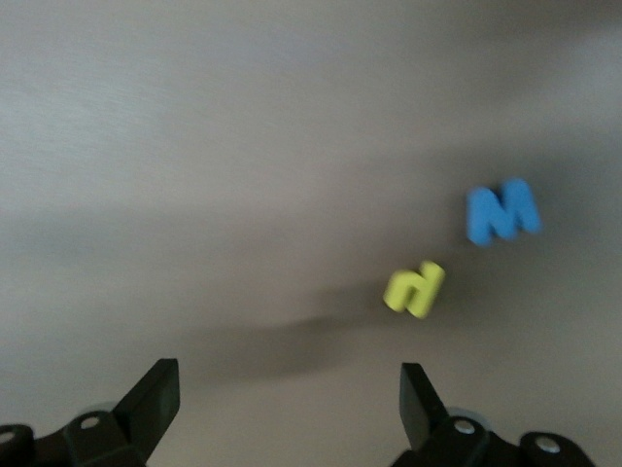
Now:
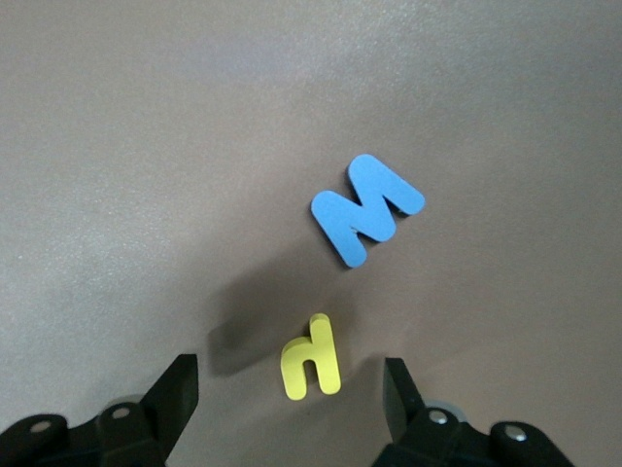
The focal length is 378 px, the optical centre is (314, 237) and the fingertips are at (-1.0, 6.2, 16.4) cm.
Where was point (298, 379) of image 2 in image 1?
[400, 297]
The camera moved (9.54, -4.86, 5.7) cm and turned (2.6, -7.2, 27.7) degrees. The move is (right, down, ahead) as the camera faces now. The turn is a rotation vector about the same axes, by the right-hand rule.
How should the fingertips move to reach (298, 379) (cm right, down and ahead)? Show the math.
In image 1: (400, 297)
Lens distortion: small
Without the rotation = (400, 297) rotated by (-2.6, 7.2, -27.7) degrees = (474, 256)
Parallax in x = 474 − 298 = 176 px
Pixels from centre = 474 − 314 = 160 px
Depth = (focal length × move right − pixels from centre × move ahead) / parallax = (378 × 9.54 − 160 × 5.7) / 176 = (3606.12 − 912) / 176 = 2694.12 / 176 = 15.3 cm
Right of the camera = (x − centre x) × depth / focal length = (298 − 314) × 15.3 / 378 = -0.6 cm
Down from the camera = (y − centre y) × depth / focal length = (379 − 237) × 15.3 / 378 = 5.7 cm
Offset = (right, down, depth) − fingertips = (-0.6, 5.7, 15.3) − (-1.0, 6.2, 16.4) = (0.4, -0.5, -1.1) cm
If I closed now, would that point be between the fingertips? yes
